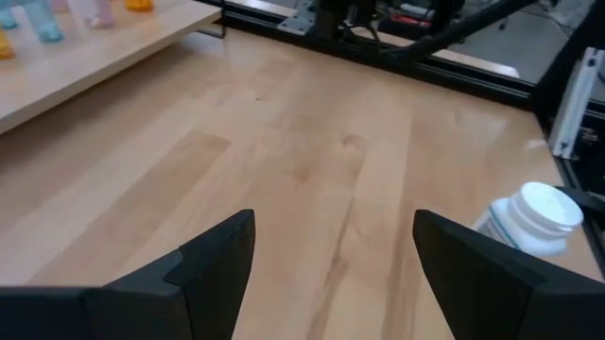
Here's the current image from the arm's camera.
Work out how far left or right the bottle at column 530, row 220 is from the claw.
The TCP must translate sideways to align with the bottle at column 530, row 220, by 14.1 cm to the right.
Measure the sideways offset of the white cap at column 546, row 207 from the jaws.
Seen from the wrist camera, the white cap at column 546, row 207 is offset from the fingertips by 15.1 cm to the right.
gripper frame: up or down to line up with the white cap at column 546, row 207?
In the end effector's frame, the vertical direction toward the white cap at column 546, row 207 is down.
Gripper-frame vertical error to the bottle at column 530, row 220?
The gripper's vertical error to the bottle at column 530, row 220, expressed in its own frame, is 4.4 cm down.
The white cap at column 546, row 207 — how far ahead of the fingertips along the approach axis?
Projected onto the approach axis, the distance from the fingertips to the white cap at column 546, row 207 comes to 8.7 cm.
